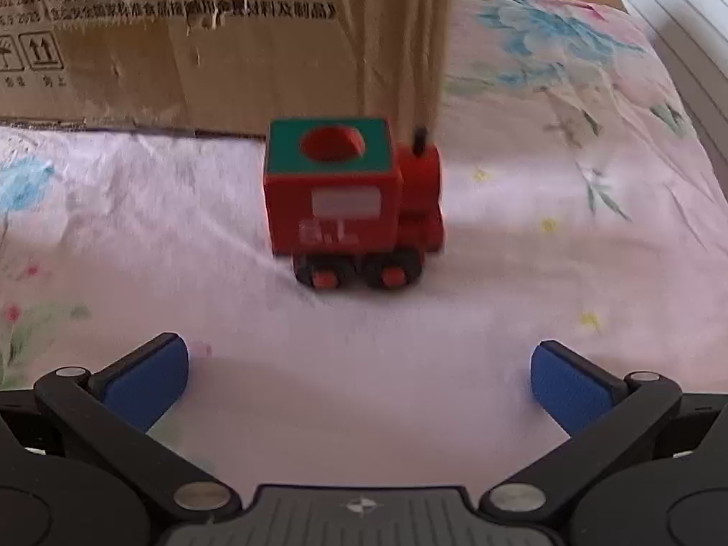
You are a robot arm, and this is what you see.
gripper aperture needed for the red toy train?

4.8 cm or so.

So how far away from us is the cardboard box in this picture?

About 17.9 cm.

